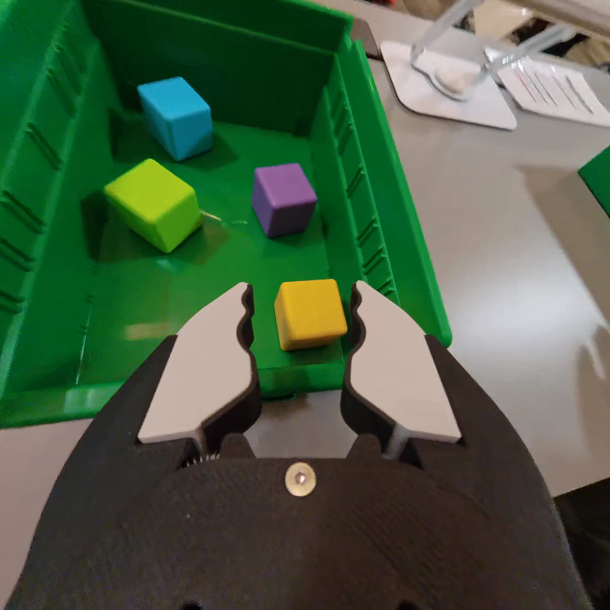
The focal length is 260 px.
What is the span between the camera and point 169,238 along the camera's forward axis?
0.628ft

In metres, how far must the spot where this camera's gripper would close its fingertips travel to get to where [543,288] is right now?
0.324

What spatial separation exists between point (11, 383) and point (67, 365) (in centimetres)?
3.6

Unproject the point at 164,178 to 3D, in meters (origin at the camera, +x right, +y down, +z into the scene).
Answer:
(-0.099, -0.089, 0.181)

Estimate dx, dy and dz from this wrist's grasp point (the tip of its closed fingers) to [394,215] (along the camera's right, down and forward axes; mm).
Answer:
(56, -45, 12)

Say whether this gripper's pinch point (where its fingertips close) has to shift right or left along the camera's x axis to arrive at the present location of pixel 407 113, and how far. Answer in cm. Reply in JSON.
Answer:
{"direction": "right", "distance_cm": 14.9}

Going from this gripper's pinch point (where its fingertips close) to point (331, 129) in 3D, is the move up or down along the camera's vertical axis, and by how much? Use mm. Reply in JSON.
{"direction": "up", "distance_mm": 151}

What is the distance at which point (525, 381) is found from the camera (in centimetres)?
24.8

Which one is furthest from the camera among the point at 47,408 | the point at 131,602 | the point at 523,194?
the point at 523,194

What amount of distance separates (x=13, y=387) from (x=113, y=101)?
0.790 ft

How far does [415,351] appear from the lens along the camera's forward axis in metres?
0.085

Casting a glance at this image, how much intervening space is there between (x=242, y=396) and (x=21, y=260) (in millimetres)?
146

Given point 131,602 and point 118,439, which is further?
point 118,439

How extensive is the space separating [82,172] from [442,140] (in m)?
0.422

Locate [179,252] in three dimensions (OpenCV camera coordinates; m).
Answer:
(-0.102, -0.043, 0.209)

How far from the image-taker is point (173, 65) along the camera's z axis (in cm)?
22.5

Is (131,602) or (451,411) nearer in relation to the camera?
(131,602)

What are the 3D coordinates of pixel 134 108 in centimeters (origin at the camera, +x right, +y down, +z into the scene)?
(-16.6, -19.1, 24.8)

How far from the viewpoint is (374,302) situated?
11.0 cm

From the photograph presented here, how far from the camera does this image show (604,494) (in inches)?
10.84

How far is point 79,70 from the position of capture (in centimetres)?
18.3

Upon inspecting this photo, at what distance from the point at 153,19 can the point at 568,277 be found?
49.9cm

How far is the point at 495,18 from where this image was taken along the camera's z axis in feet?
5.955

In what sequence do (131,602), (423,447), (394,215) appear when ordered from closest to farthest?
(131,602)
(423,447)
(394,215)

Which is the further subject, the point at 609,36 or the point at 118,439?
the point at 609,36

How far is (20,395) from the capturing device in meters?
0.117

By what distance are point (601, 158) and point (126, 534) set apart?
2.130ft
